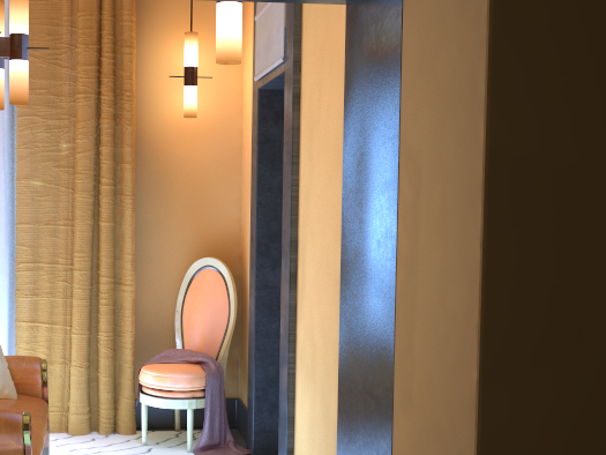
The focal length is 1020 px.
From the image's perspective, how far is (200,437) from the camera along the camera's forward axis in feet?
21.1

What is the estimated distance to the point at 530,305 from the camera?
80.0 inches

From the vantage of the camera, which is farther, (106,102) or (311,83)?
(106,102)

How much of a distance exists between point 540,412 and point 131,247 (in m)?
4.65

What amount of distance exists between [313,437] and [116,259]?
241cm

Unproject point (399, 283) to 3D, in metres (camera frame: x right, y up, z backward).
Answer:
(0.23, -0.14, -2.53)

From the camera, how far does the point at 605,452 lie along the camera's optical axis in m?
2.07

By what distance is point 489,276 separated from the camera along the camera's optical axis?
6.61ft

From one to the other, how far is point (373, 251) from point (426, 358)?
50cm

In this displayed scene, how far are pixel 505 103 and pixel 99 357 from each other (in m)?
4.82

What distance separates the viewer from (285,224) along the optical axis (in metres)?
5.03

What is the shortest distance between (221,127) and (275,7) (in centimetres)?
153

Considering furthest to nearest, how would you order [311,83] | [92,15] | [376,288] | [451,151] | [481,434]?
[92,15], [311,83], [376,288], [451,151], [481,434]

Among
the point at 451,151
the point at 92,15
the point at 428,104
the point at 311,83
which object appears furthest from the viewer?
the point at 92,15

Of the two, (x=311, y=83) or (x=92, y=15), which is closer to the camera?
(x=311, y=83)

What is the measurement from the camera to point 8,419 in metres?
4.22

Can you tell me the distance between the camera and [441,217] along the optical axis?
2.24 m

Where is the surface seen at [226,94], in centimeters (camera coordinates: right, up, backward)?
(-50, 87, -671)

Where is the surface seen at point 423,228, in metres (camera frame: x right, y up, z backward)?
(0.27, 0.00, -2.36)

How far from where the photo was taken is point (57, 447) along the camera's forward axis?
604 cm

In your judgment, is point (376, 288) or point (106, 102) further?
point (106, 102)

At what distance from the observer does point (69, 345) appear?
6.42 meters

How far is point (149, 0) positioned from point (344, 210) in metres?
3.95
